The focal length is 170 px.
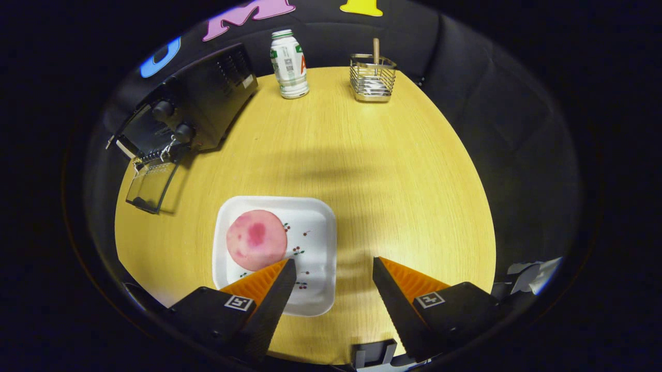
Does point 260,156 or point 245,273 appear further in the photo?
point 260,156

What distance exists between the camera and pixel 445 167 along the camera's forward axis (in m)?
0.218

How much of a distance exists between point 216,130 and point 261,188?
0.155 meters

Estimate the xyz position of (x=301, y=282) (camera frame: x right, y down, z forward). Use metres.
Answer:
(-0.038, 0.117, 0.164)

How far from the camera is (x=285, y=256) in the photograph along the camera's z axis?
0.583ft

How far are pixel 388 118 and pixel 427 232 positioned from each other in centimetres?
22.3

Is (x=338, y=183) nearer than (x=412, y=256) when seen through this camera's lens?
No

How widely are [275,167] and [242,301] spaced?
0.202m

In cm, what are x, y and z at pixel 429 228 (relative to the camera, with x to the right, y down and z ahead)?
(11.6, 5.1, 18.3)

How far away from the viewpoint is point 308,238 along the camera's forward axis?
0.610ft

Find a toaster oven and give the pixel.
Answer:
[196, 103]

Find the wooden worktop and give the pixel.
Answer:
(362, 170)

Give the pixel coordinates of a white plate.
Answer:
(315, 232)

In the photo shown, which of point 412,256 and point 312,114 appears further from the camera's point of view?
point 312,114

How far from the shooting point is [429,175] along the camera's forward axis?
21.3 cm

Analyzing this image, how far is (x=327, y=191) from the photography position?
210 mm

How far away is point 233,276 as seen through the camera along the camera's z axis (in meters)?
0.164

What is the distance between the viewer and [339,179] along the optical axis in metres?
0.216

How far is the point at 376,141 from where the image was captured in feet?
0.788

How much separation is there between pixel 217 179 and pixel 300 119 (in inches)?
7.23

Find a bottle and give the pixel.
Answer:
[288,64]
